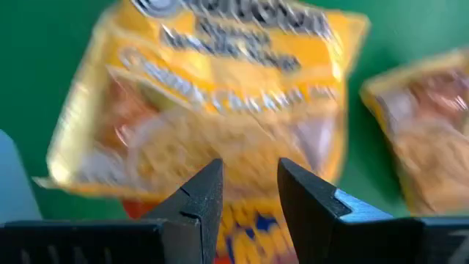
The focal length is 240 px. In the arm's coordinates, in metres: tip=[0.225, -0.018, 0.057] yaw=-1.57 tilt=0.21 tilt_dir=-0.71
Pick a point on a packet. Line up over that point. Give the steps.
Packet: pixel (414, 97)
Going straight down, the gripper lands at: (252, 166)
Error right in the picture ≈ 0.115 m
Error up in the picture ≈ 0.032 m
Picture right, in the arm's axes = (cos(yaw), sin(yaw)) = (cos(-1.57), sin(-1.57)) = (0.001, -1.000)
Picture up, in the arm's axes = (-sin(yaw), cos(yaw)) = (1.000, 0.001)
Move = error right × picture right + error up × picture up = 0.115 × (0.001, -1.000) + 0.032 × (1.000, 0.001) = (0.032, -0.115) m
New position = tip + move = (0.225, -0.018) + (0.032, -0.115) = (0.257, -0.133) m
Length of the move = √(0.032² + (-0.115)²) = 0.119 m
Lined up before moving (within 0.02 m)? 0.119 ≥ 0.02, so no
